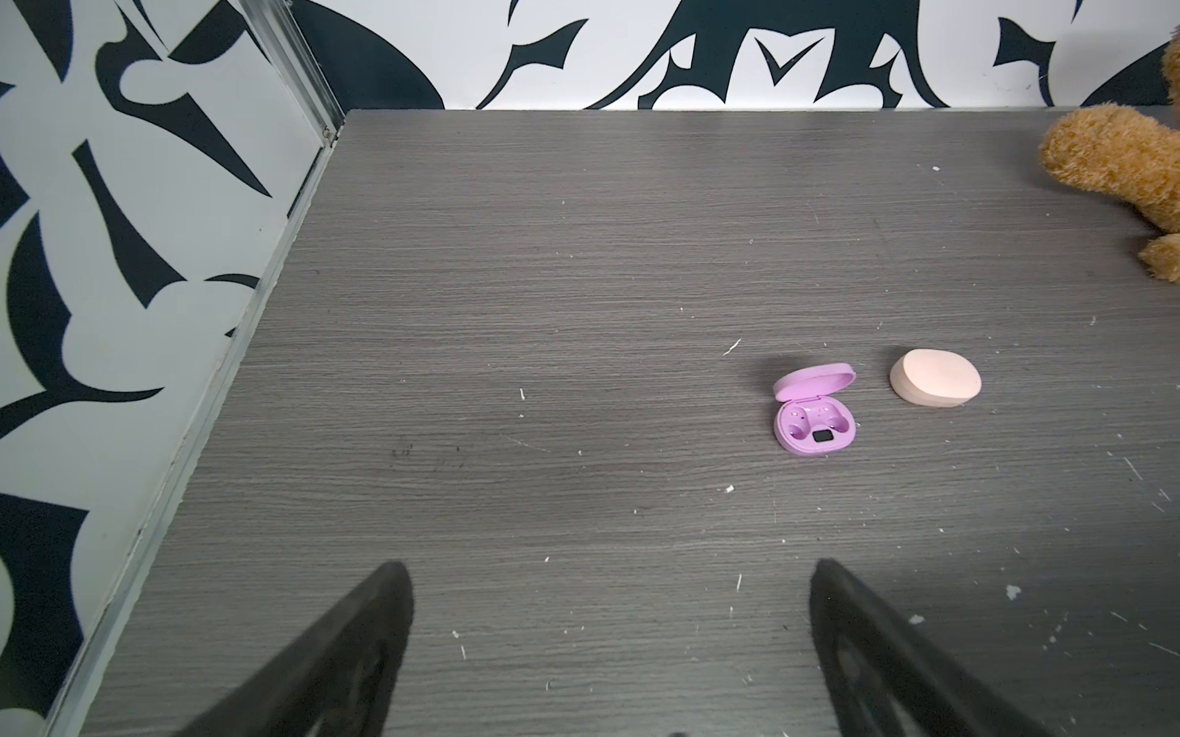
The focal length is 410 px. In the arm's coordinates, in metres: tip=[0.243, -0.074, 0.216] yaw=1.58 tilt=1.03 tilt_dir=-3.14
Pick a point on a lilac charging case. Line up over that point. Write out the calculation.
Lilac charging case: at (813, 421)
Where the gripper would land: (598, 618)
Gap right in the picture ~ 0.167 m
Gap up in the picture ~ 0.120 m
Picture right, in the arm's axes = (cos(yaw), sin(yaw)) = (cos(1.58), sin(1.58)) = (-0.009, 1.000)
Picture up, in the arm's axes = (-sin(yaw), cos(yaw)) = (-1.000, -0.009)
Move = gap right * picture right + gap up * picture up = 0.167 * (-0.009, 1.000) + 0.120 * (-1.000, -0.009) = (-0.122, 0.166) m
Goal = tip + move = (0.243, -0.074) + (-0.122, 0.166) = (0.121, 0.092) m
Length of the move = sqrt((-0.122)**2 + 0.166**2) = 0.206 m
Lined up already (within 0.02 m)? 0.206 >= 0.02, so no
